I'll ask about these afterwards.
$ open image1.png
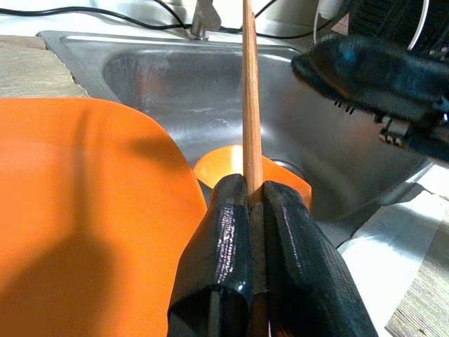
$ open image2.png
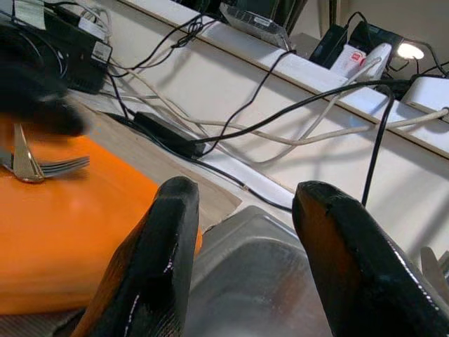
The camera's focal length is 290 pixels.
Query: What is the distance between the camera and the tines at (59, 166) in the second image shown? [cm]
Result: 23.0cm
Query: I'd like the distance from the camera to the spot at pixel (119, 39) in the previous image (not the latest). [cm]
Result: 40.3cm
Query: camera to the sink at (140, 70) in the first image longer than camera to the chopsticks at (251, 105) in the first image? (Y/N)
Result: Y
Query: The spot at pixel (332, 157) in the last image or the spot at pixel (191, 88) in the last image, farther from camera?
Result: The spot at pixel (191, 88) in the last image
